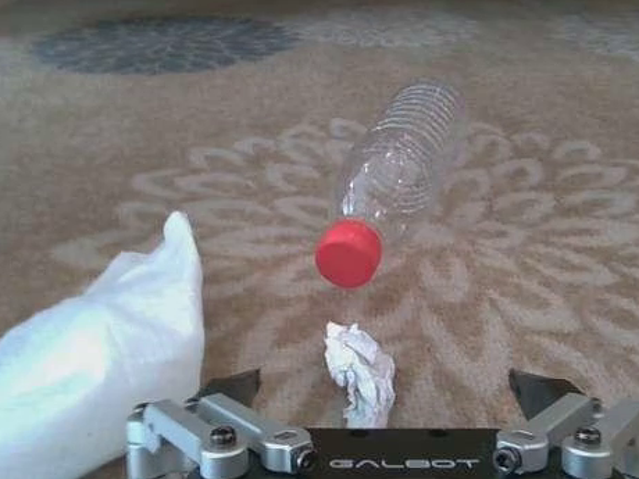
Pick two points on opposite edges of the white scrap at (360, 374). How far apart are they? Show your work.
Real span ≈ 2.7 cm
Endpoints: (331, 374), (393, 374)
Span in pixels = 393 − 331 = 62 px
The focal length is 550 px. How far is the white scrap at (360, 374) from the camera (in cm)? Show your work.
Distance = focal length × real span ÷ span in pixels = 550 × 2.7 ÷ 62 = 24.0 cm
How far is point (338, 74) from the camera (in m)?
0.641
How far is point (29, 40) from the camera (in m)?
0.764
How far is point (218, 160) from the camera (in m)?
0.435
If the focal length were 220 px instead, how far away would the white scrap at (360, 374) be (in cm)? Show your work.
Distance = focal length × real span ÷ span in pixels = 220 × 2.7 ÷ 62 = 9.6 cm
